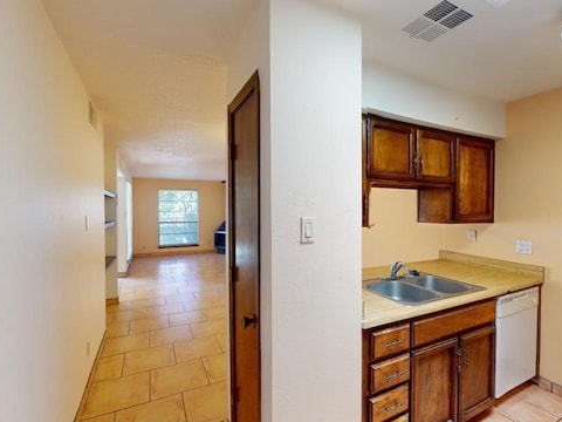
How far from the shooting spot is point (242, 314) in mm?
1681

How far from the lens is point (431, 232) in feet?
9.80

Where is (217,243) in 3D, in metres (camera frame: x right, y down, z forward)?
(-2.14, 1.09, 9.83)

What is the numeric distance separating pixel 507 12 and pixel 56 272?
2.73 meters

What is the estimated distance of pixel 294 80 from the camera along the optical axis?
129 centimetres

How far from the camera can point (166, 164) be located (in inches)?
255

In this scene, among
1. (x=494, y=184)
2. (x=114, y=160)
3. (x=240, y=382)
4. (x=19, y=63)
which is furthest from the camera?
(x=114, y=160)

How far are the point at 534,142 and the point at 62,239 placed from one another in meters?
3.60

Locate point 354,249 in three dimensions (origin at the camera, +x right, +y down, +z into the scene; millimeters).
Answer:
(373, 193, 1449)

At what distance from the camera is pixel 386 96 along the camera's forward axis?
1924 mm

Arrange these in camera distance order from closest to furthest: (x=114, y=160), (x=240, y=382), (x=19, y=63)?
(x=19, y=63) → (x=240, y=382) → (x=114, y=160)

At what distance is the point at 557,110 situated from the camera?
2280 mm

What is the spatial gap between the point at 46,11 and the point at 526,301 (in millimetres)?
3655

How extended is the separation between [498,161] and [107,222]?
15.9ft

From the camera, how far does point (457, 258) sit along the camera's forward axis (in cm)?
292

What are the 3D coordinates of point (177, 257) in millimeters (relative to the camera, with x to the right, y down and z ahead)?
(-3170, 1426, 8961)

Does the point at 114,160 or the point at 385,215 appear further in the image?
the point at 114,160

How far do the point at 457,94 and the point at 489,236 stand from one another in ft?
4.53

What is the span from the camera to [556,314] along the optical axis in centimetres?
229

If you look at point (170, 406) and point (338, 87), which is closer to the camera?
point (338, 87)

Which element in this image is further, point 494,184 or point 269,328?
point 494,184

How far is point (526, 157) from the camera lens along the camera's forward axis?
2.47 m

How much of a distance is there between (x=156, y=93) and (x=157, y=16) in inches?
43.1
